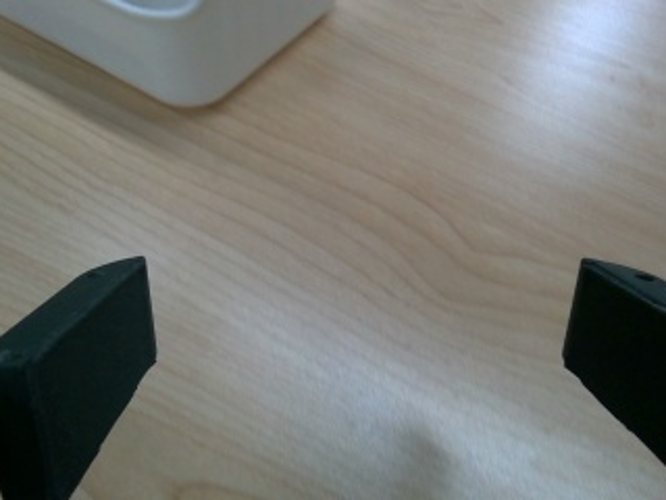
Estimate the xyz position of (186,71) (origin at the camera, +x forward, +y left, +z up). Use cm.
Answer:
(17.2, 5.7, 6.9)

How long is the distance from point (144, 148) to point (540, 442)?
17.9 centimetres

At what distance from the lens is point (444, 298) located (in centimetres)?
16.0

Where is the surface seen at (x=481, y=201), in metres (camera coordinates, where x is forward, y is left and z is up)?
(0.186, -0.060, 0.020)

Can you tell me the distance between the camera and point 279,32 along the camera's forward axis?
0.207 metres

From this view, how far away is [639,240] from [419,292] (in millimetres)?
96

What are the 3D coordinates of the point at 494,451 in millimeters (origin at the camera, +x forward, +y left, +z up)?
(135, -47, -59)

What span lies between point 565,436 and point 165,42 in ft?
0.609

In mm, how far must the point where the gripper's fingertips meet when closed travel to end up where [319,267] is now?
51

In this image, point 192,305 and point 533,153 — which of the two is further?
point 533,153

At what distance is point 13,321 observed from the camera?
14.2 centimetres

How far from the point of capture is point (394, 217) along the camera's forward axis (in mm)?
178

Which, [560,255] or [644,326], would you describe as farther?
[560,255]

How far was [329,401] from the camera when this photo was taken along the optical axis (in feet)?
0.452

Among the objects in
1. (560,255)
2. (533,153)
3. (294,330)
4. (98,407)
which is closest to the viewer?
(98,407)

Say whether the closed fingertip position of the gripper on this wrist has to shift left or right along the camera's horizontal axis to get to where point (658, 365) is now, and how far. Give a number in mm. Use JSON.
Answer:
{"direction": "right", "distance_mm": 47}

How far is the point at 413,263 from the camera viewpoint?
6.59 inches

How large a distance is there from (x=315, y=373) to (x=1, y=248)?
0.393 feet

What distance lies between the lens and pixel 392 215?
0.585 ft

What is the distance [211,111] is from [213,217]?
6.0cm

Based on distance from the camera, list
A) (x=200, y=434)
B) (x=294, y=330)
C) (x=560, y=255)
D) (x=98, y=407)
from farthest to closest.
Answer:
(x=560, y=255), (x=294, y=330), (x=200, y=434), (x=98, y=407)

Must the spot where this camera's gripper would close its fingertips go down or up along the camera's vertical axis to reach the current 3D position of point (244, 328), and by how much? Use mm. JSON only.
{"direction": "down", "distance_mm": 19}

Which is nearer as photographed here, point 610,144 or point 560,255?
point 560,255

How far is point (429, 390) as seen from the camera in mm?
142

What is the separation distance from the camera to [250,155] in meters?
0.189

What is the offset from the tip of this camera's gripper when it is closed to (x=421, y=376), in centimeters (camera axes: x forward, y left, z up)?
(3.2, -2.3, -3.4)

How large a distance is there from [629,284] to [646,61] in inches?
9.29
